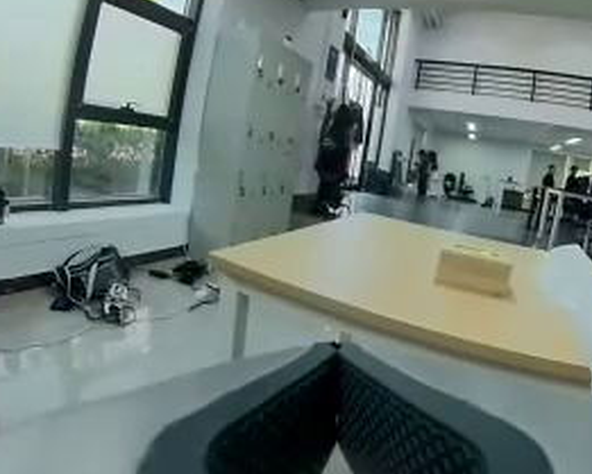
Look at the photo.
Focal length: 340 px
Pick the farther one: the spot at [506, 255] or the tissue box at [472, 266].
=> the spot at [506, 255]
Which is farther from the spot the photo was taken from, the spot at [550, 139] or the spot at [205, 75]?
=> the spot at [550, 139]
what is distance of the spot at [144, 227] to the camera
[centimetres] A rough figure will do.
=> 239 centimetres
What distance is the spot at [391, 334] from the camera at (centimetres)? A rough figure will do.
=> 57 centimetres
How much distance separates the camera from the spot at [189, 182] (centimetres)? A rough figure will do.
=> 266 centimetres
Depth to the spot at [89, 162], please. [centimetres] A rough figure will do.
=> 217 centimetres
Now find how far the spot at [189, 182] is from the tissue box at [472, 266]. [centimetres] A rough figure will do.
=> 237 centimetres
